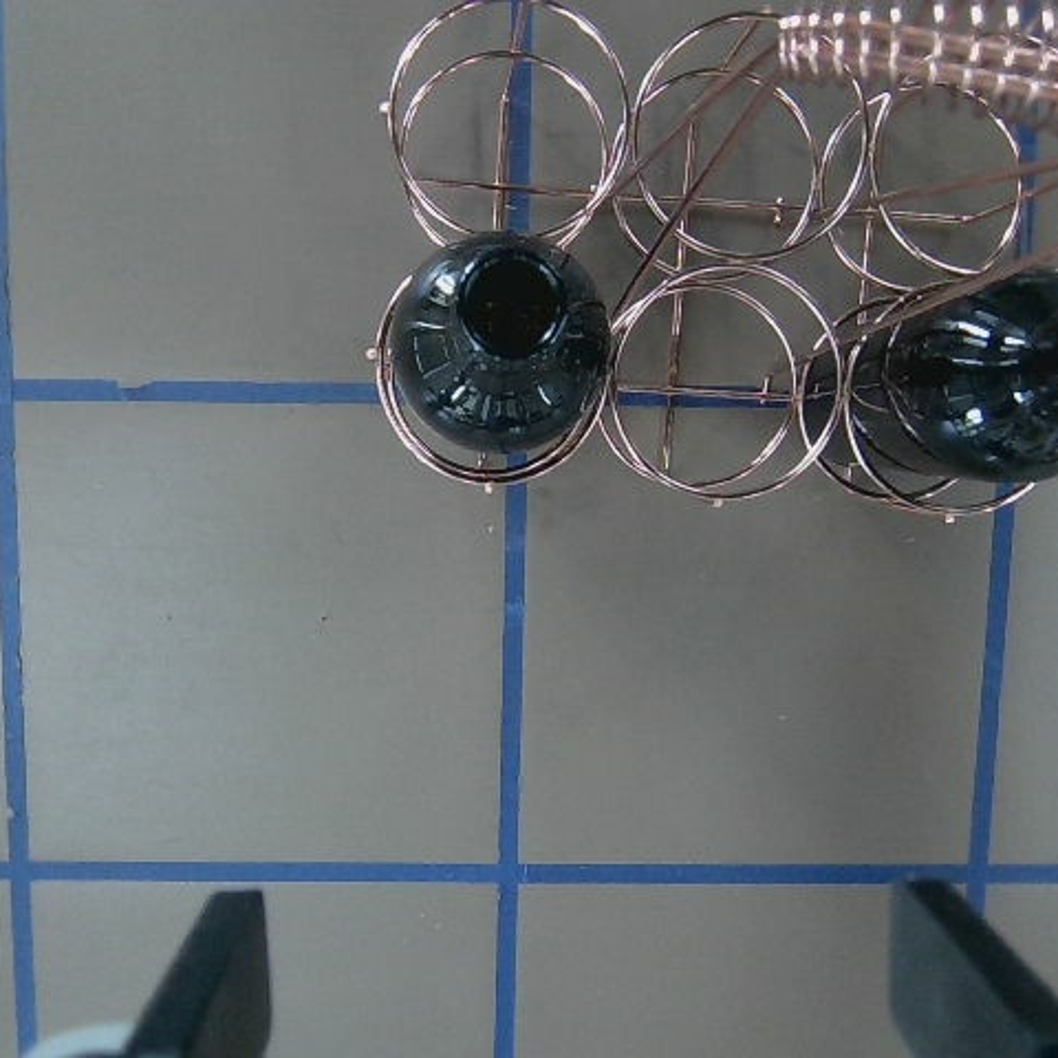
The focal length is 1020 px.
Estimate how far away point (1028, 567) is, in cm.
50.0
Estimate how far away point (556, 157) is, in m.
0.475
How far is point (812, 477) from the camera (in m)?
0.492
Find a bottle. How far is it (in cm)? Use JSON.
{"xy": [523, 362], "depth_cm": 26.3}
